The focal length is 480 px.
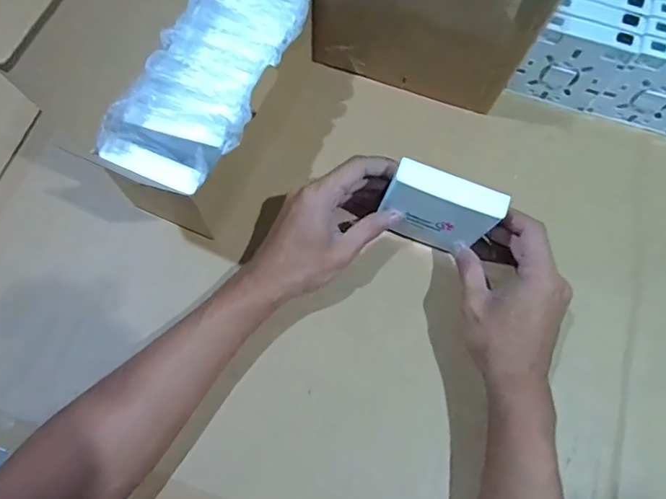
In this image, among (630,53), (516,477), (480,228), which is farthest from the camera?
(630,53)

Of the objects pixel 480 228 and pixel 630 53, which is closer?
pixel 480 228

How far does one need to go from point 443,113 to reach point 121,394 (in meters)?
0.400

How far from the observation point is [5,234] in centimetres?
41.6

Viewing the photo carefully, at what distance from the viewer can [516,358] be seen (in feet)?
1.161

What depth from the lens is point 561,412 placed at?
414 mm

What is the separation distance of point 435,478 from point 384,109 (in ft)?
1.143

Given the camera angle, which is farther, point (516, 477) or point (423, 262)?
point (423, 262)

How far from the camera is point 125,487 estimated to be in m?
0.331

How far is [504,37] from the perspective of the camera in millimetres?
400

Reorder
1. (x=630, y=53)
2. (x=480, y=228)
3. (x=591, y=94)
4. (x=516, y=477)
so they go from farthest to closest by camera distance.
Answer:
(x=591, y=94) > (x=630, y=53) > (x=480, y=228) > (x=516, y=477)

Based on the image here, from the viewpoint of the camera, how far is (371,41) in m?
0.464

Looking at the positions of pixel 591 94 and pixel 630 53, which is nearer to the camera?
pixel 630 53

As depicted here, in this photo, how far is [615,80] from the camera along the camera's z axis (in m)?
0.458

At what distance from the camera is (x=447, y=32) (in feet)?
1.395

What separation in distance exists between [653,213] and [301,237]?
0.349 metres

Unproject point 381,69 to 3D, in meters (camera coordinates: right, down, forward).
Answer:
(0.048, -0.184, 0.492)

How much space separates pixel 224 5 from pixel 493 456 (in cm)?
40.9

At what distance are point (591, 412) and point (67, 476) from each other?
0.403m

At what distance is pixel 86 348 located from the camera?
0.428m

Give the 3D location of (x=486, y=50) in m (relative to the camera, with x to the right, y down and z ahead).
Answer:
(0.132, -0.172, 0.423)

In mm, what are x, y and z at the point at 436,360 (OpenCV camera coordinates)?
(88, 95, 416)

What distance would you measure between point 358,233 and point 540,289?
14.0cm
